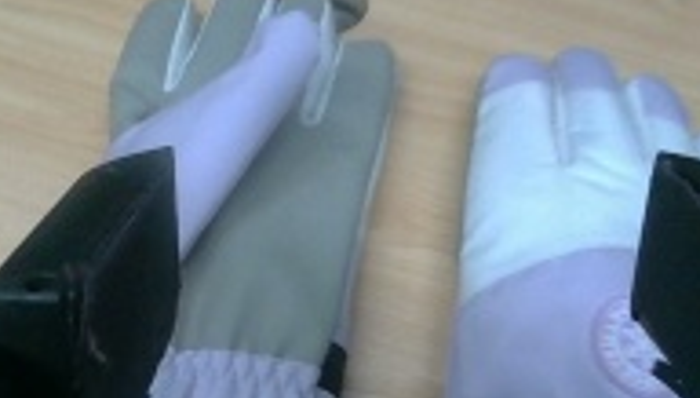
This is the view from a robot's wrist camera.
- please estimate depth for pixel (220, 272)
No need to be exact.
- 253 millimetres
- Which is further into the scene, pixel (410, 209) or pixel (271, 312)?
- Pixel (410, 209)
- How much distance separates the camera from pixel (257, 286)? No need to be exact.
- 251 millimetres
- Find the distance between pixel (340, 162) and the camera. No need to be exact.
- 288 millimetres
